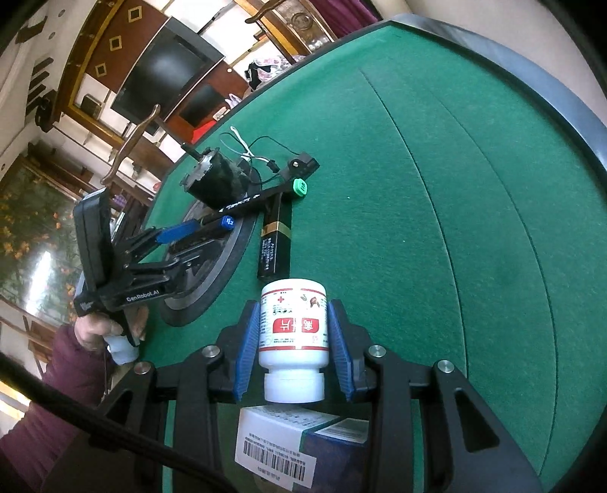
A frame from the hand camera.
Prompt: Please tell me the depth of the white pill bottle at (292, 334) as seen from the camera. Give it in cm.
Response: 9.5 cm.

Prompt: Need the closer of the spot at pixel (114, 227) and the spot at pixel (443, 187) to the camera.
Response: The spot at pixel (443, 187).

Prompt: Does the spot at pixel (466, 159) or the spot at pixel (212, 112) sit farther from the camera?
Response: The spot at pixel (212, 112).

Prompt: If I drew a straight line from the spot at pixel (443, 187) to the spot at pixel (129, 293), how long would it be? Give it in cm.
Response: 25.4 cm.

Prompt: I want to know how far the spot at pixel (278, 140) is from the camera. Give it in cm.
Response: 27.9 cm.

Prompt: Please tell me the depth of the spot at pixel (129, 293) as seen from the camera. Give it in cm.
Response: 16.9 cm.

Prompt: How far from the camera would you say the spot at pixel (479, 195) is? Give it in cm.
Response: 10.2 cm.

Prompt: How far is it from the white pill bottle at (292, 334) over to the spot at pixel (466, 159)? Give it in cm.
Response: 14.9 cm.

